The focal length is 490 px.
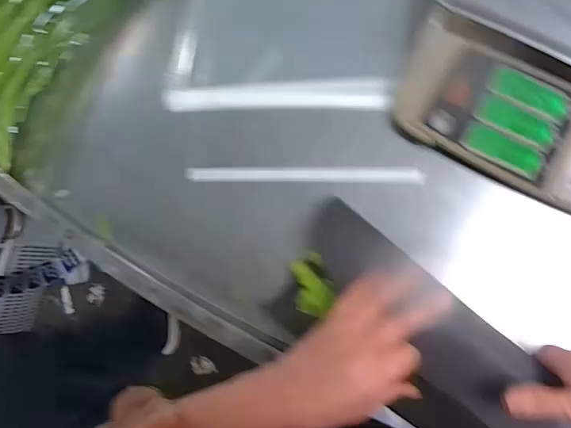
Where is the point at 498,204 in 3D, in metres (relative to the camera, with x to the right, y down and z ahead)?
(0.206, -0.010, 0.444)

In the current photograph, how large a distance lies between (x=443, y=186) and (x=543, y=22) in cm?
18.6

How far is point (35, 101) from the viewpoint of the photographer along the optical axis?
60.1 centimetres

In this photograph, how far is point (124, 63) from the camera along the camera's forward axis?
581 millimetres

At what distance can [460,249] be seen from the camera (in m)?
0.468

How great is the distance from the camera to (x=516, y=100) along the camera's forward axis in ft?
1.318

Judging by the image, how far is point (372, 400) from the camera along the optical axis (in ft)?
1.116

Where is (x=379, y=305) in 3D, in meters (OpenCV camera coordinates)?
(0.069, 0.068, 0.358)

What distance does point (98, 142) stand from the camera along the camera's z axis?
57.3 cm

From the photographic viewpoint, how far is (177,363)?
126.7 cm

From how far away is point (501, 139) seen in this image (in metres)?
0.419

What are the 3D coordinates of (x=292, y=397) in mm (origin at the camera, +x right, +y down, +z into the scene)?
(-1, 129, 333)

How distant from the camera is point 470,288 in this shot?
18.54 inches
